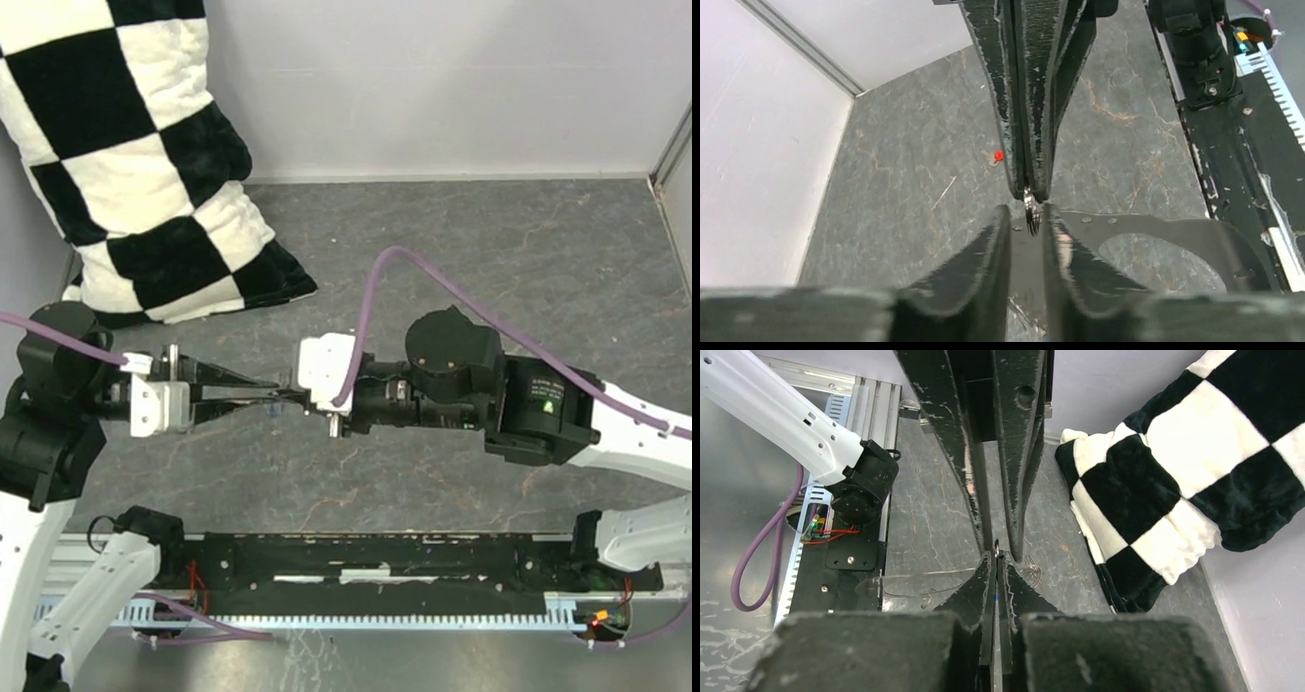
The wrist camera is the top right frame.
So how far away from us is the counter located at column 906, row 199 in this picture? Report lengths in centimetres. 74.0 centimetres
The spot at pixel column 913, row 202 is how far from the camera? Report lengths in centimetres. 72.6 centimetres
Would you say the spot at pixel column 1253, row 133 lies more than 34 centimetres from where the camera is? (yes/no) yes
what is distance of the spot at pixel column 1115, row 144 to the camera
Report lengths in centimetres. 57.7 centimetres
